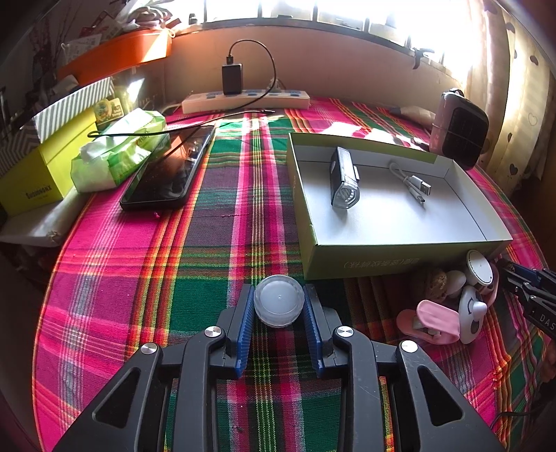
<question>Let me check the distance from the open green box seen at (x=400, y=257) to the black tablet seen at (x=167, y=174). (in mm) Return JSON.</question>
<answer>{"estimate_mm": 216}</answer>
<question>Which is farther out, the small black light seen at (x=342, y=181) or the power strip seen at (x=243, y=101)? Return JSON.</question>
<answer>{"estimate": "power strip"}</answer>
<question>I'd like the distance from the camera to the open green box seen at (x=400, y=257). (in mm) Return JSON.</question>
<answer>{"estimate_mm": 119}</answer>
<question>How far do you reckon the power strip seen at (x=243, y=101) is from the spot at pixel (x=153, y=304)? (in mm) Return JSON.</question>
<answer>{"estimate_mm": 378}</answer>
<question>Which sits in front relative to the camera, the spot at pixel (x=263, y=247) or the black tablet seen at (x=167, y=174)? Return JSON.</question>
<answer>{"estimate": "spot at pixel (x=263, y=247)"}</answer>
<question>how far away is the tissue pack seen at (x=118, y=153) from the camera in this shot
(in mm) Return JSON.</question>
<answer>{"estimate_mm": 176}</answer>
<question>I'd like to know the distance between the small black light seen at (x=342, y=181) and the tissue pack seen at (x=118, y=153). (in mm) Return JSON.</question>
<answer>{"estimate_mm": 233}</answer>
